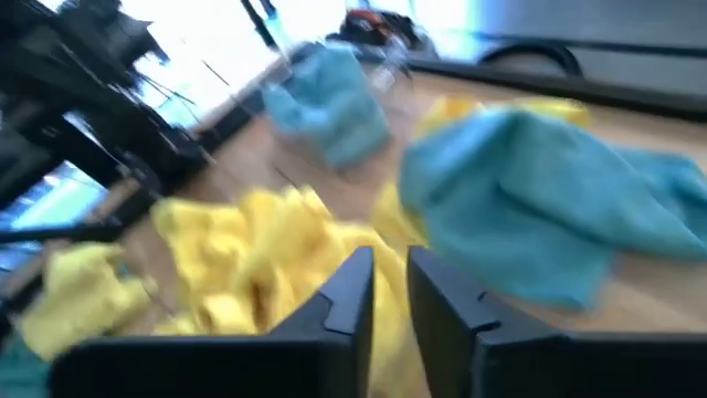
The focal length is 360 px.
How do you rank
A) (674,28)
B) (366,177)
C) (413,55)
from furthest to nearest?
(674,28)
(413,55)
(366,177)

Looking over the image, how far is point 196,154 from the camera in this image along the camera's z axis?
0.646 metres

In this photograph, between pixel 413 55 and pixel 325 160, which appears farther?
pixel 413 55

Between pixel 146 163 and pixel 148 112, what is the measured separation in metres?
0.084

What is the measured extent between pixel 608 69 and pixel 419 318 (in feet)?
6.522

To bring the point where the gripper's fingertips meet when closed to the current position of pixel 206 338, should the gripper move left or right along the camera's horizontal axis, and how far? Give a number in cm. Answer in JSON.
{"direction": "left", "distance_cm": 2.6}

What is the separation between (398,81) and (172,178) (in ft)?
1.389

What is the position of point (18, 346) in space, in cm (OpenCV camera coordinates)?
(-47.9, 20.6, 49.7)

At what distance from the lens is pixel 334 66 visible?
50.9 cm

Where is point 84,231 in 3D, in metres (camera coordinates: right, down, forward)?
(-0.444, 0.052, 0.570)

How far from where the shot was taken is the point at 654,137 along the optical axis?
1.135ft

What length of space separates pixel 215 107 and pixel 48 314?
477 millimetres

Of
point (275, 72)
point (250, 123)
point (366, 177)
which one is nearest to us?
point (366, 177)

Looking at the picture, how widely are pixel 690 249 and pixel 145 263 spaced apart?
2.081 feet

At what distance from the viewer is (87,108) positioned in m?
0.334

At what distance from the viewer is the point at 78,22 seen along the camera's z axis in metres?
0.313

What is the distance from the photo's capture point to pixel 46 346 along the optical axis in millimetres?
436

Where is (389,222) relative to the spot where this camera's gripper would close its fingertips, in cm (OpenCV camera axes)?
(2.2, 0.7, 28.6)

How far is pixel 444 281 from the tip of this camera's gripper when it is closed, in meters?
0.031

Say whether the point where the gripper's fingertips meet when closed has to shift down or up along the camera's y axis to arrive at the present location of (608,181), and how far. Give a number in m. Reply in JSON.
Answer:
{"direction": "up", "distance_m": 0.033}

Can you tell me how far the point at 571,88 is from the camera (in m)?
0.410

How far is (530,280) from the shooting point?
295mm

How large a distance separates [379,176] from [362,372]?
396mm

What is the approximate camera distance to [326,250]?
0.286 metres

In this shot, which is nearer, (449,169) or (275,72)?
(449,169)

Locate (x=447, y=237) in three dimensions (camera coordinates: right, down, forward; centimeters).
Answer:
(7.8, 3.4, 32.0)
